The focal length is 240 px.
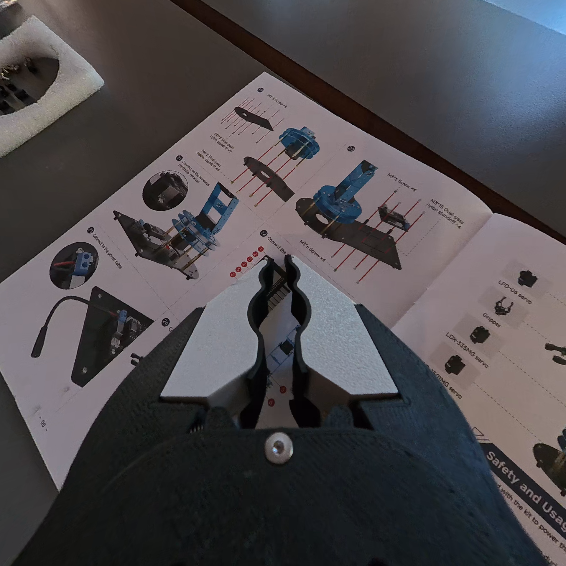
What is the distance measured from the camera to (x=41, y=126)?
20.6 cm

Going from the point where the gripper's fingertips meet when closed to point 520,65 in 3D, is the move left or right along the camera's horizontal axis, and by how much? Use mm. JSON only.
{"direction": "right", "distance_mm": 185}

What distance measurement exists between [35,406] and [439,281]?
24.5 centimetres

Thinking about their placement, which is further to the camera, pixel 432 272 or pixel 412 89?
pixel 412 89

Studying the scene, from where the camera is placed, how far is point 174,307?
14.8 centimetres

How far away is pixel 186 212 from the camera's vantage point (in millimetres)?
170

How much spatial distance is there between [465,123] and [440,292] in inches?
5.22

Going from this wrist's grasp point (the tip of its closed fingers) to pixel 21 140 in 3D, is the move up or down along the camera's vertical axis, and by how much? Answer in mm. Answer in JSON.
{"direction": "up", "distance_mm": 109}

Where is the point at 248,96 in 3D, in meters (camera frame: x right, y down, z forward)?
(-0.029, -0.155, 0.198)

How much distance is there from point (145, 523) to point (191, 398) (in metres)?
0.03

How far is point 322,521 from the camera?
0.04 metres

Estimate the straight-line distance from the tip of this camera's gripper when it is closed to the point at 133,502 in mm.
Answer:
125

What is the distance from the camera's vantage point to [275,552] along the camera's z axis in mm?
38

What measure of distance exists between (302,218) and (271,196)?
0.03 meters

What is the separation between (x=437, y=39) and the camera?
0.652 ft

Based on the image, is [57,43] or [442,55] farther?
[57,43]

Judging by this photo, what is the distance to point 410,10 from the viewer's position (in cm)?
21.2

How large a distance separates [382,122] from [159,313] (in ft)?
0.69

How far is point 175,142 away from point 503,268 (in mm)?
245

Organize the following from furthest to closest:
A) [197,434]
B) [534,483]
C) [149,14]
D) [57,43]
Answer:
[149,14], [57,43], [534,483], [197,434]

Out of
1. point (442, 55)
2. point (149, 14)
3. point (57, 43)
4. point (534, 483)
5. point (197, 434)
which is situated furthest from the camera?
point (149, 14)

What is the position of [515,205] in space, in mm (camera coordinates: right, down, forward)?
(148, -49, 151)

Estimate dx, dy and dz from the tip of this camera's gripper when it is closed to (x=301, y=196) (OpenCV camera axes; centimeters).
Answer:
(1.5, -4.7, 1.2)

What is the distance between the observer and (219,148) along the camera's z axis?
184 millimetres

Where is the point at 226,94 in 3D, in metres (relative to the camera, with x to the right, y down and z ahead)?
(-0.048, -0.160, 0.201)

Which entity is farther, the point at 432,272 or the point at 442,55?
the point at 442,55

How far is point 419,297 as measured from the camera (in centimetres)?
13.8
